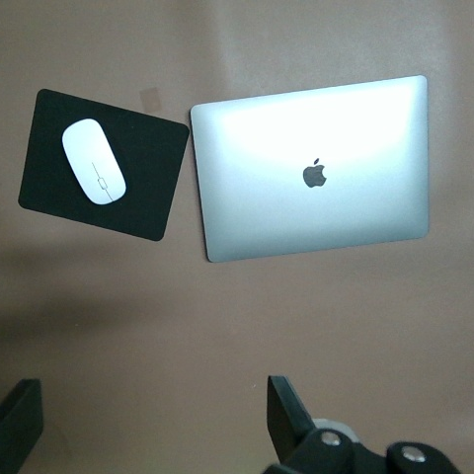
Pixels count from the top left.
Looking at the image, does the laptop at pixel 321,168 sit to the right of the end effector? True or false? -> true
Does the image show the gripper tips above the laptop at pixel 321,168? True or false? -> false
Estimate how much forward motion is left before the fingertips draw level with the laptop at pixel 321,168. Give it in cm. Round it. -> 35 centimeters
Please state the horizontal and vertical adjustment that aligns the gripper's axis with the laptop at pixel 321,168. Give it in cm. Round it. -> 19 centimeters to the right and 13 centimeters up
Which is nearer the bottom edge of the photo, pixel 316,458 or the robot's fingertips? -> pixel 316,458
